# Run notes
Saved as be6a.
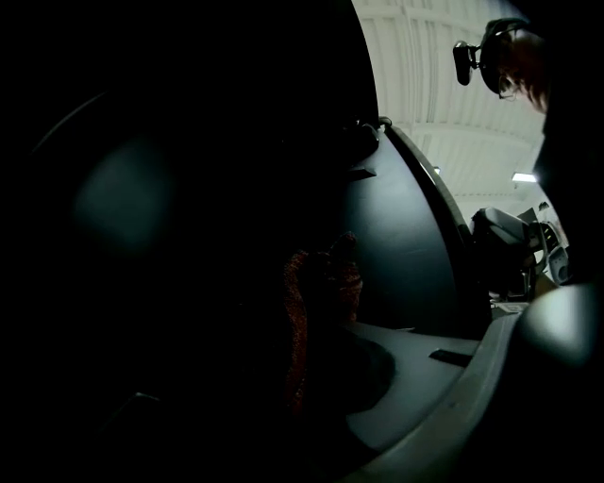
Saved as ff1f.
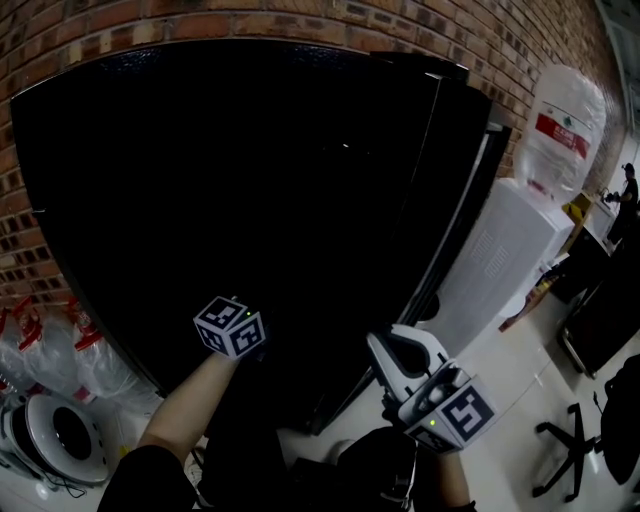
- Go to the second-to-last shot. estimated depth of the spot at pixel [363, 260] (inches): 5.7
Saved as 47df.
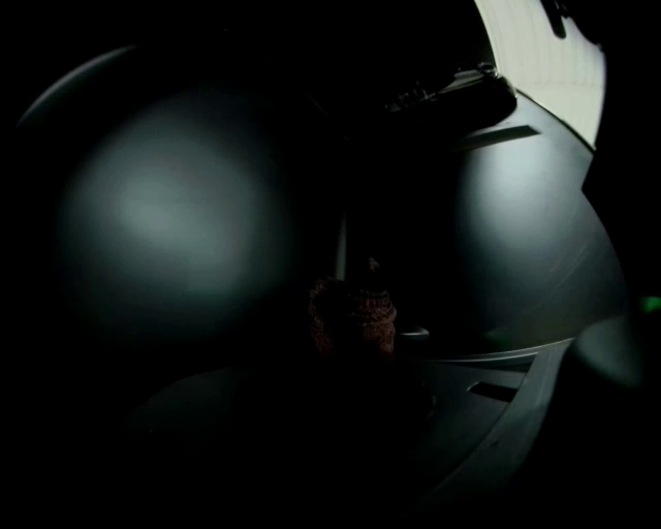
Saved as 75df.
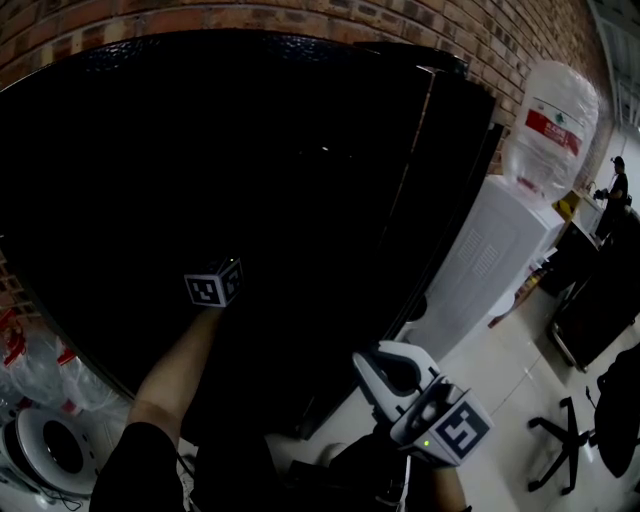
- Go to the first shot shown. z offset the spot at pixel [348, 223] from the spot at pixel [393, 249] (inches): 1.1
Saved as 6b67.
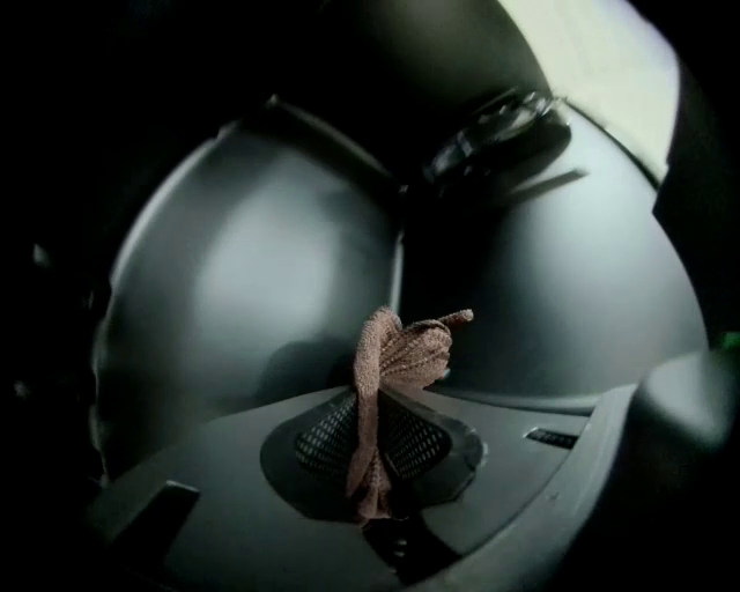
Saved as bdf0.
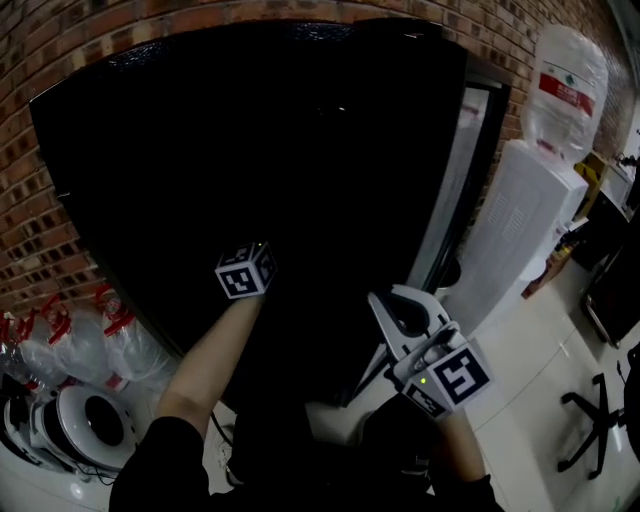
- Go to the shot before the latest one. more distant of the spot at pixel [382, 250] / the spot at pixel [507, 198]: spot at pixel [382, 250]
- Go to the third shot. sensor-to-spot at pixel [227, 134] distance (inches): 3.6
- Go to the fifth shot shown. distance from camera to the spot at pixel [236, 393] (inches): 4.5
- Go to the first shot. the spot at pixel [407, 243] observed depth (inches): 5.4
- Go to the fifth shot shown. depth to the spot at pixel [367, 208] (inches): 9.5
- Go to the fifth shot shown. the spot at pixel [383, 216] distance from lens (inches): 10.2
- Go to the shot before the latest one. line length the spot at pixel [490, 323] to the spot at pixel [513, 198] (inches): 5.4
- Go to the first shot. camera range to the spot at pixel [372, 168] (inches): 7.5
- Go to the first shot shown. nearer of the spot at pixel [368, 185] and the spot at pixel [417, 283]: spot at pixel [417, 283]
